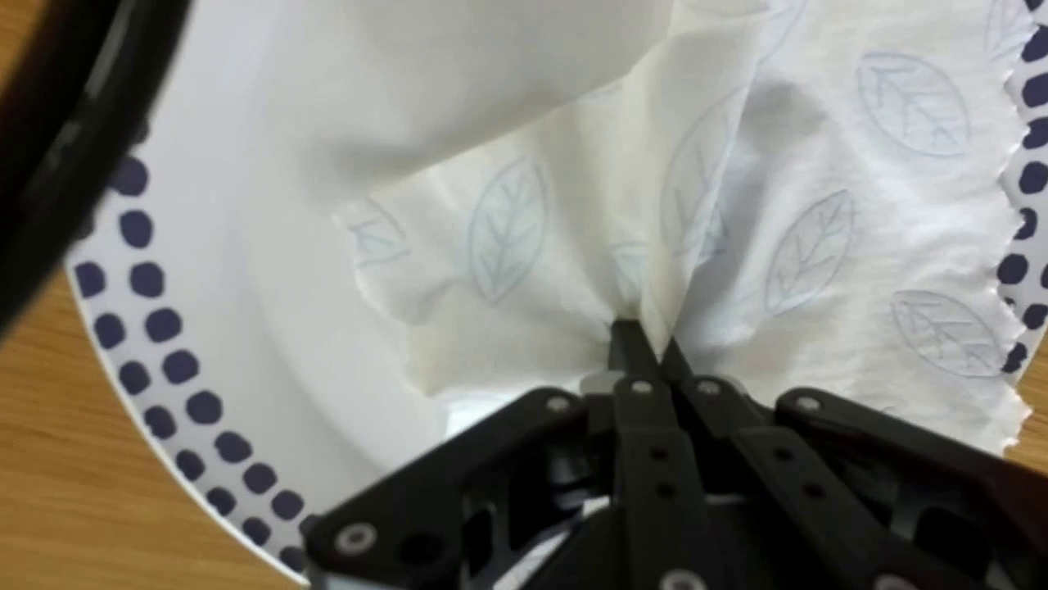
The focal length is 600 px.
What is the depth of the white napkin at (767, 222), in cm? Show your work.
Real size ≈ 18.6 cm
Edges: (336, 218), (1018, 225)
Size in pixels = √((1018 − 336)² + (225 − 218)²) = 682 px
Distance = focal length × real size / size in pixels = 600 × 18.6 / 682 = 16.4 cm
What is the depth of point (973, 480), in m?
0.097
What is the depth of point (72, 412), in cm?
16.1
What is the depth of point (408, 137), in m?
0.152
